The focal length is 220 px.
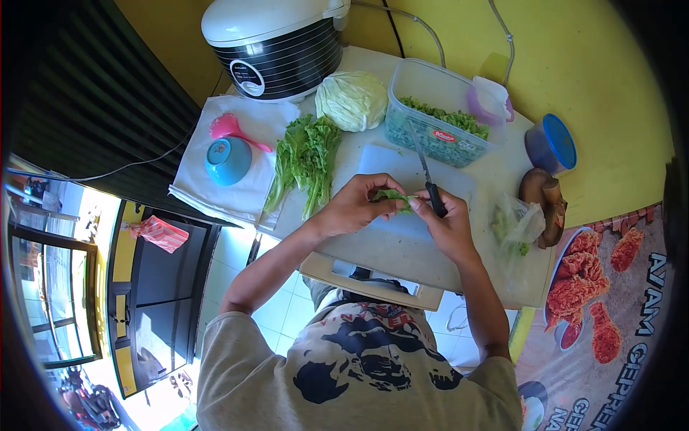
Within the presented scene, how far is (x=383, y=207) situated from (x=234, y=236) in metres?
1.418

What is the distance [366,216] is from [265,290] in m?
0.201

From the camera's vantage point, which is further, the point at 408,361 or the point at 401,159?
the point at 401,159

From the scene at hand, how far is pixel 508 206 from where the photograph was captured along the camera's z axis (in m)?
0.339

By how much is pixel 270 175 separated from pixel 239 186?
0.068m

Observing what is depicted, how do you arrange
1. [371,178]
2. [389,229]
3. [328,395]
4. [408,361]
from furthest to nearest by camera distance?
[389,229] > [371,178] > [408,361] > [328,395]

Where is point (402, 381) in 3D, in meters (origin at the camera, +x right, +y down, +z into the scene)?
(0.062, 0.178, 0.176)

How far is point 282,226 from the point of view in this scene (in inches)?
15.06

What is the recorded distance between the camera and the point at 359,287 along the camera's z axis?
394 mm

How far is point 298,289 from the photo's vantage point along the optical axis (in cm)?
131.4

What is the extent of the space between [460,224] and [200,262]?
1.487m

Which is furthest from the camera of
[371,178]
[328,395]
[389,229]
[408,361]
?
[389,229]

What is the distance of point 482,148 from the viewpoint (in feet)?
1.033

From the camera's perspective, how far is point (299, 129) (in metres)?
0.367

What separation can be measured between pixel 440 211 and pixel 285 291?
4.071 feet

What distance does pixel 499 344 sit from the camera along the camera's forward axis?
260 millimetres

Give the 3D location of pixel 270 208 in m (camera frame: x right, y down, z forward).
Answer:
(-0.130, -0.006, 0.379)

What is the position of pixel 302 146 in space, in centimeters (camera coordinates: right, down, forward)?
(-7.0, -11.3, 36.3)

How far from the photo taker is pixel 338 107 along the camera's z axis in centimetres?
34.6

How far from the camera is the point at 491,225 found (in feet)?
1.228

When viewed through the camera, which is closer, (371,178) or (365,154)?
(371,178)

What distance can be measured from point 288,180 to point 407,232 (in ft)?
0.750

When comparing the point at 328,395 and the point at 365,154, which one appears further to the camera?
the point at 365,154
